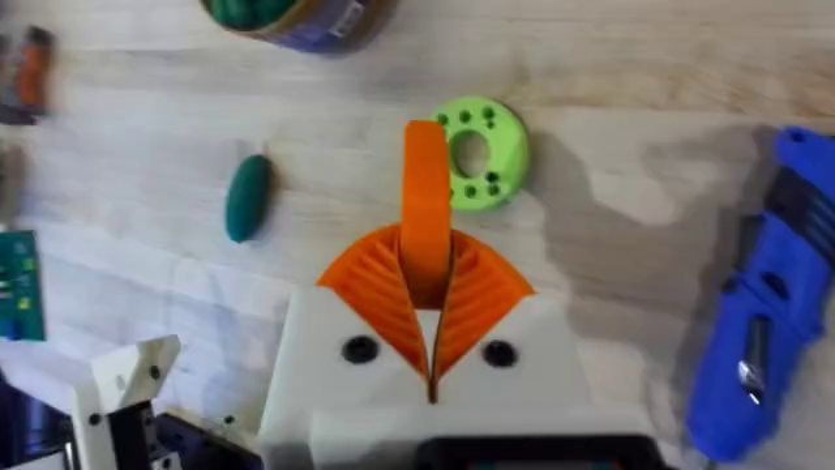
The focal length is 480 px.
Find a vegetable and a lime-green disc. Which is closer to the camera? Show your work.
Vegetable: pixel (245, 196), depth ≈ 46.6 cm
Lime-green disc: pixel (485, 156), depth ≈ 38.4 cm
Compare the depths: 38.4 < 46.6
Answer: lime-green disc
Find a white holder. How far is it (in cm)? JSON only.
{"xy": [124, 391], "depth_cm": 32.9}
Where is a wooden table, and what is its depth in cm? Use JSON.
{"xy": [652, 78], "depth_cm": 33.2}
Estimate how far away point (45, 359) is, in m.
0.69
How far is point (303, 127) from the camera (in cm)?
46.4
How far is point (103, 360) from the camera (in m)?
0.34
